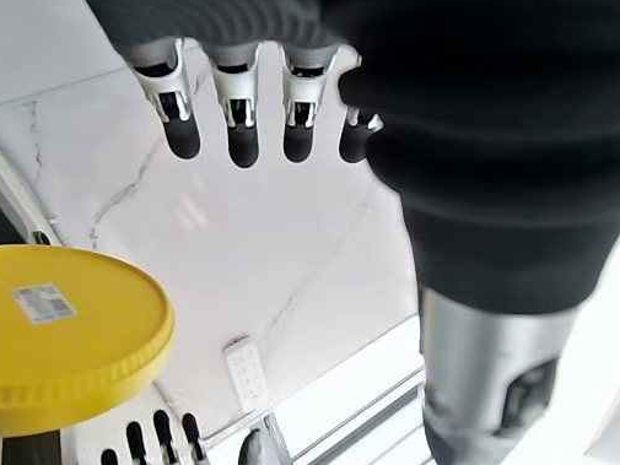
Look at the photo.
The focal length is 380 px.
* **more distant of the spot at (274, 252) / the spot at (449, 249):** the spot at (274, 252)
* **more distant of the spot at (361, 96) / the spot at (403, 302):** the spot at (403, 302)
* **more distant of the spot at (124, 357) / the spot at (394, 330):** the spot at (394, 330)
* **the spot at (79, 95) z-depth:** 49 cm
